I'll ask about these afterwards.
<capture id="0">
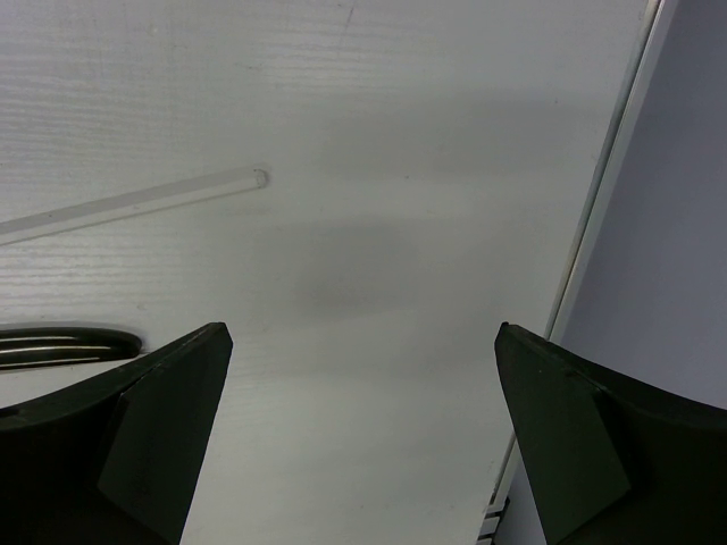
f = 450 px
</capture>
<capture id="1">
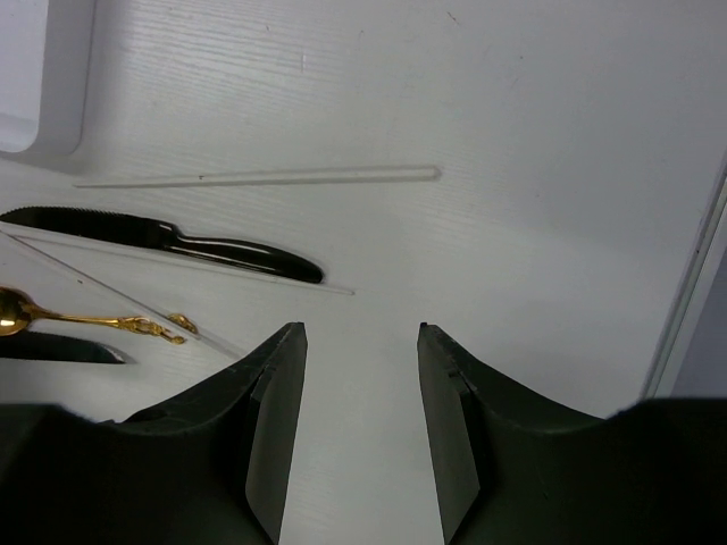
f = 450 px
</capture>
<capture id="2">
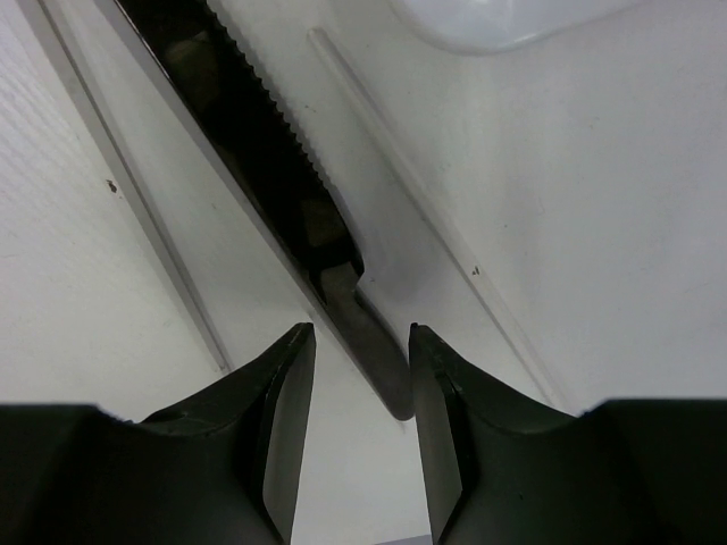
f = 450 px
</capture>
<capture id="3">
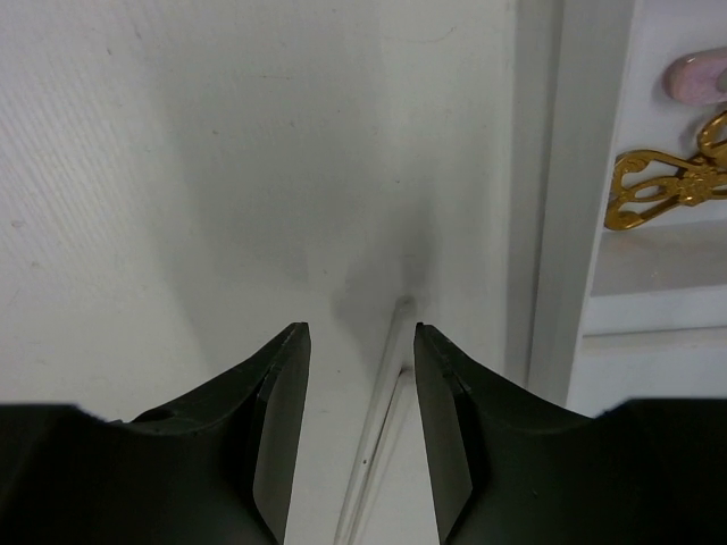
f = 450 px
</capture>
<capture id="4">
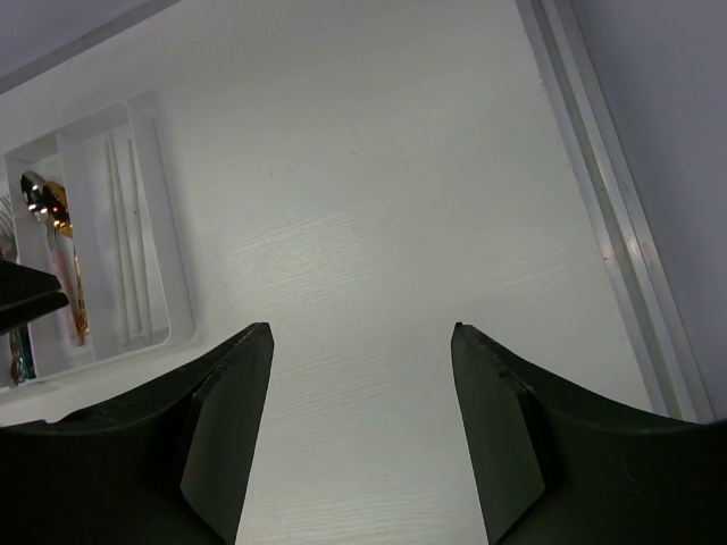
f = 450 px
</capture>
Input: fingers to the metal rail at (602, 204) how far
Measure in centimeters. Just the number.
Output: 30.8
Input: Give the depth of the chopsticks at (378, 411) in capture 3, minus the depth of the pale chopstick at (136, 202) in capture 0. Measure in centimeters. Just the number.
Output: 3.1
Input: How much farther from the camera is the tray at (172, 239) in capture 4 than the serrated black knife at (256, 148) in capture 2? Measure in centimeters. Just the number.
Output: 36.2
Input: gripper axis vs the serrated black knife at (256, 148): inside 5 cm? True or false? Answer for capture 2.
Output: false
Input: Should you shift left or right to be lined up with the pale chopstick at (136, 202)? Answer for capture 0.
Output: left
